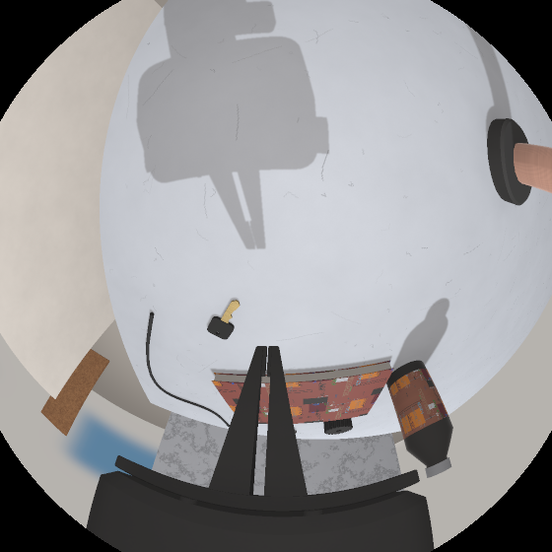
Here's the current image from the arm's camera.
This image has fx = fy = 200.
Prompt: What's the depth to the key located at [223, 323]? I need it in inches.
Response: 6.6 inches.

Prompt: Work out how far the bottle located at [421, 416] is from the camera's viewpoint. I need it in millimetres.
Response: 133 millimetres.

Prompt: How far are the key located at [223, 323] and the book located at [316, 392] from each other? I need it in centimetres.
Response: 14.2 centimetres.

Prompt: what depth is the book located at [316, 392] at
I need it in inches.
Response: 8.1 inches.

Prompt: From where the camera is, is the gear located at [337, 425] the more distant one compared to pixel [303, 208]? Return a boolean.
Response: True

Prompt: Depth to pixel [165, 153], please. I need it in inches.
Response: 4.1 inches.

